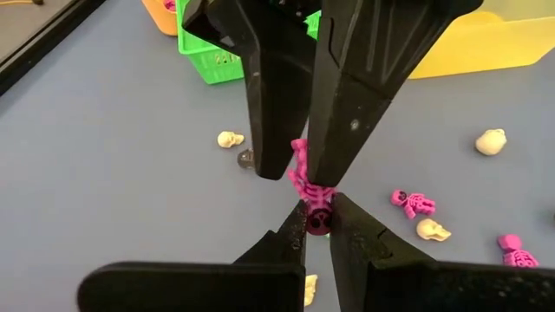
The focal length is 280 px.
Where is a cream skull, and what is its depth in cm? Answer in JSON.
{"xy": [430, 230], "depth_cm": 21.7}
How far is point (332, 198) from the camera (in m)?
0.10
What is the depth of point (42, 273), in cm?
22.4
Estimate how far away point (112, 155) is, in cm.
27.9
